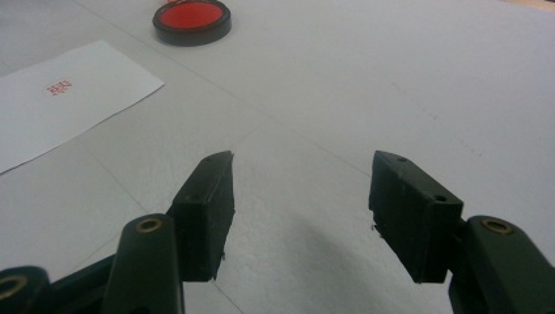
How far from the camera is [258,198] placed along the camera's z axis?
0.145 m

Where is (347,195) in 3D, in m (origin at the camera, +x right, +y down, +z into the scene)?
(0.036, 0.019, 0.145)

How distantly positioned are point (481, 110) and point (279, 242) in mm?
163

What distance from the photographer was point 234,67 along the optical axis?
8.65 inches

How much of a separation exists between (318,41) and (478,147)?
148mm

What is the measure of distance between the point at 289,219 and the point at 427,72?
0.165 metres

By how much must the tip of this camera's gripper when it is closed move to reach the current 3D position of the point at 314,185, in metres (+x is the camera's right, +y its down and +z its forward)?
(0.011, 0.006, 0.037)

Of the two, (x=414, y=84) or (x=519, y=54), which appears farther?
(x=519, y=54)

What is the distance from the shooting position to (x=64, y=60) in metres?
0.226

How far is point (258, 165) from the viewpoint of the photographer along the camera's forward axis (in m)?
0.158

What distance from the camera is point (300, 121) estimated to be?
0.594 ft

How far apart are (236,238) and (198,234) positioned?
6.3 cm

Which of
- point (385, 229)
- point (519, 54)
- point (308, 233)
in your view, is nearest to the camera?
point (385, 229)

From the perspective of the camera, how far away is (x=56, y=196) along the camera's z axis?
0.476ft

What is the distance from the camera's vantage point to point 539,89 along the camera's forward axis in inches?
7.96

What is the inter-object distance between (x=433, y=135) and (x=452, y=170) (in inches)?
1.08

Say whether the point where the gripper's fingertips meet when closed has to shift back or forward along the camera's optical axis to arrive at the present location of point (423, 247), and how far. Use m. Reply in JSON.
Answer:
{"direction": "back", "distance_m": 0.042}

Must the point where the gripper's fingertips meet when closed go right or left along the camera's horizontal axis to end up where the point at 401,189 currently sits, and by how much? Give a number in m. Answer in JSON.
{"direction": "right", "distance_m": 0.026}

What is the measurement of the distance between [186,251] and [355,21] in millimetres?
269

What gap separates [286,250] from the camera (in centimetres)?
12.7

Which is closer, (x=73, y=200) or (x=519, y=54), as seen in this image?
(x=73, y=200)

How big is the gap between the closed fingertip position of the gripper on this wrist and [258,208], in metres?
0.038

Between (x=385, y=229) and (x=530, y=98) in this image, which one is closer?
(x=385, y=229)

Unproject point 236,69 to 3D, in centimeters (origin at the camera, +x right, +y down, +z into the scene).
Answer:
(-3.1, -6.7, 21.7)

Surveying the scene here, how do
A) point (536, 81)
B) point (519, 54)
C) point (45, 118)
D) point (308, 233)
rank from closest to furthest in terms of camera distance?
point (308, 233) → point (45, 118) → point (536, 81) → point (519, 54)

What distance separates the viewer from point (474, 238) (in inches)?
2.42

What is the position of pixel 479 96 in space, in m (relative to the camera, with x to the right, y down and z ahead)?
(0.143, -0.043, 0.198)
